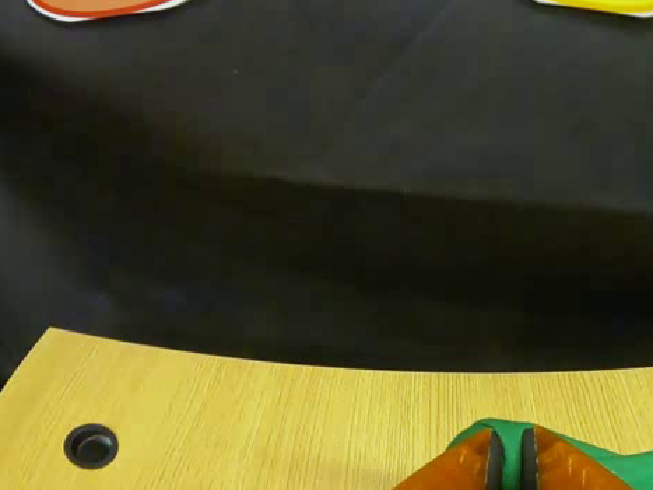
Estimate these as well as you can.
Estimate the camera's range to the point at x=295, y=469.
A. 25.5 centimeters
B. 112.7 centimeters
C. 68.7 centimeters
D. 41.9 centimeters

A

Going by depth from the camera, is the point at x=250, y=55 the nearer one relative to the point at x=627, y=116?
A. No
B. Yes

A

For the log: distance between the point at x=558, y=104 and the point at x=568, y=398?
A. 4.9 centimeters
B. 10.6 centimeters
C. 23.1 centimeters

C

depth from camera for the point at x=318, y=457
A. 18.1 centimeters
B. 37.9 centimeters
C. 26.2 centimeters
D. 54.8 centimeters

C

I'd like the distance from the camera to the point at x=320, y=480.
A. 24.5 centimeters
B. 12.7 centimeters

A

What's the spatial distance between the point at x=320, y=480 and the point at x=250, y=55?
A. 30.1 centimeters
B. 48.5 centimeters
C. 18.7 centimeters
D. 78.2 centimeters

A

Which is nearer in depth, the point at x=568, y=398 or the point at x=558, y=104?
A. the point at x=558, y=104
B. the point at x=568, y=398

A

